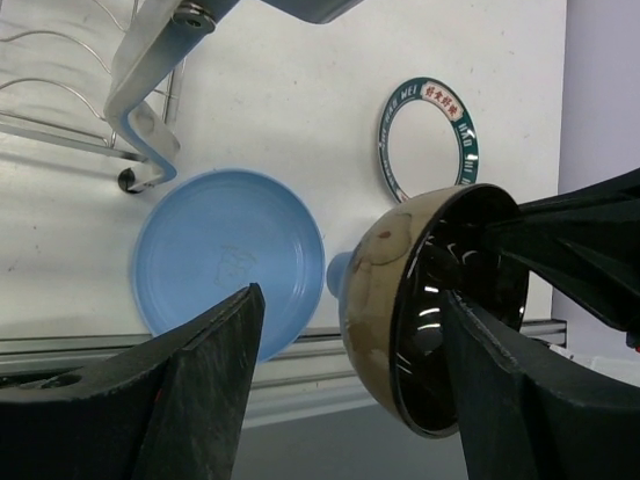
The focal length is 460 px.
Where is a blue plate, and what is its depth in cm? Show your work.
Pixel: (230, 228)
Edge pixels: (138, 237), (322, 282)
Size in pixels = sqrt((322 - 138)^2 + (282 - 237)^2) = 189 px
Real size: about 19.7 cm
Distance from the camera = focal length * real size / size in pixels = 460 * 19.7 / 189 = 47.9 cm
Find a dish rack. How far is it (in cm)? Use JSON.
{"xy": [67, 13], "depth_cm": 37.8}
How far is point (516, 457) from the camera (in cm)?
7.4
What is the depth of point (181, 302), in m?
0.43
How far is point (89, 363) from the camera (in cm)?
39.2
